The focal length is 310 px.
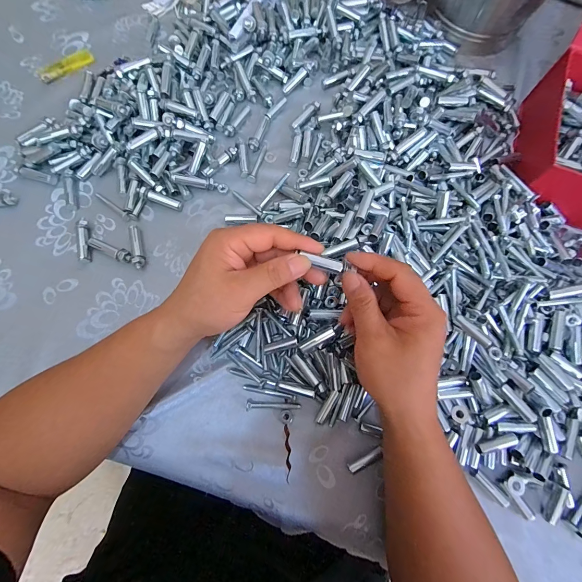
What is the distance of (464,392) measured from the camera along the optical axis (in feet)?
1.024

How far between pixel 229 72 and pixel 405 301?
1.366 ft

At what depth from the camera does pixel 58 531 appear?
895mm

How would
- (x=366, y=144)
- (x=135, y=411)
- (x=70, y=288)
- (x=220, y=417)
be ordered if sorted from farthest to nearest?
(x=366, y=144)
(x=70, y=288)
(x=220, y=417)
(x=135, y=411)

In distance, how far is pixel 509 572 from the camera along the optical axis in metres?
0.240

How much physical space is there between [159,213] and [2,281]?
0.620ft

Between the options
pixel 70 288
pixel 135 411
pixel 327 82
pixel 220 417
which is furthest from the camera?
pixel 327 82

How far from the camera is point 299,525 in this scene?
30.0cm

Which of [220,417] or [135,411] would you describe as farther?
[220,417]

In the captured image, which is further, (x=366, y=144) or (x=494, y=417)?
(x=366, y=144)

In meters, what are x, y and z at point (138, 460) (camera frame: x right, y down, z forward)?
(-0.152, 0.170, 0.307)

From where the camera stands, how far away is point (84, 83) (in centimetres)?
42.1

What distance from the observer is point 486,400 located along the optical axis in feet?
1.017

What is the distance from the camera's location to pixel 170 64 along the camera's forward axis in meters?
0.407

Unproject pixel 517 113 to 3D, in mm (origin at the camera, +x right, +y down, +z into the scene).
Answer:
(320, -250, 434)

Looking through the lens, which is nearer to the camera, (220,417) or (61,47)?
(220,417)

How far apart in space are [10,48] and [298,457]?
0.677 meters

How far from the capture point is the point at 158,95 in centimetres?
39.2

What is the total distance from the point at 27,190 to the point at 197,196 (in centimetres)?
21.1

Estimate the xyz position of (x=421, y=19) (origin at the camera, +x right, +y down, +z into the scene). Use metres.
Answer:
(0.187, -0.390, 0.441)

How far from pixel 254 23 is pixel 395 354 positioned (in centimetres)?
48.4

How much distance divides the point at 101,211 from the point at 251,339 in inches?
9.69

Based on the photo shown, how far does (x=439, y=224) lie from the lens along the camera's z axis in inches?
13.20
